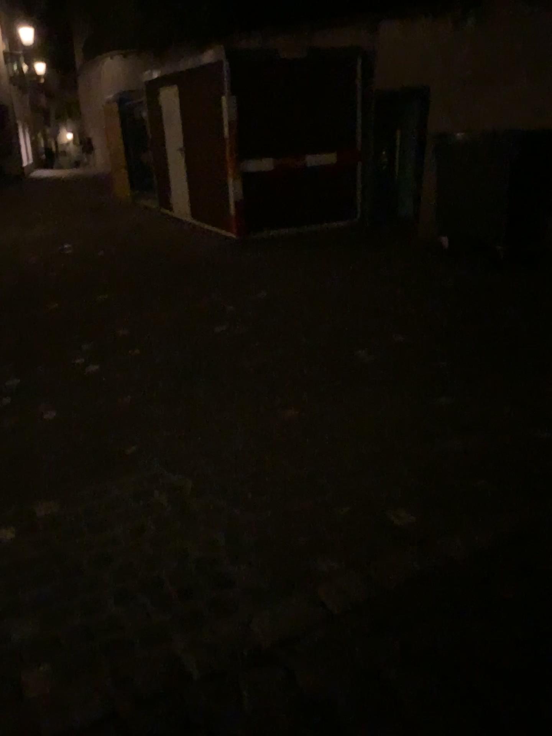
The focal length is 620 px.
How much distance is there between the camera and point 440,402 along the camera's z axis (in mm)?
3477

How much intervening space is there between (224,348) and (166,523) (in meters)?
2.25

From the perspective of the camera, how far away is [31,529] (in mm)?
2500

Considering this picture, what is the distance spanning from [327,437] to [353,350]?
1.31m

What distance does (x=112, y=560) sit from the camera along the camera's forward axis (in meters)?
2.30

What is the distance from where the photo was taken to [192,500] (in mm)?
2674

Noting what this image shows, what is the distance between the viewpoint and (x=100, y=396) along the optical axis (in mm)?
3873

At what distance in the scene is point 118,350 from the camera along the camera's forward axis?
4.76m

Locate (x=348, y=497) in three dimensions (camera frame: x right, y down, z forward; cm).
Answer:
(31, 59, 265)

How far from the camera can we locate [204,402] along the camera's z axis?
12.1 ft

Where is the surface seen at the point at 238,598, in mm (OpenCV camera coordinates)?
(-122, 803, 2086)

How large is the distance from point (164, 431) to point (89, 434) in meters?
0.41

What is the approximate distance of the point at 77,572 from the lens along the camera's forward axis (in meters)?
2.24

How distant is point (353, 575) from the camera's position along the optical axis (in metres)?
2.18

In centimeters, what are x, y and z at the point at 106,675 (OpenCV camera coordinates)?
(-49, 92, 180)
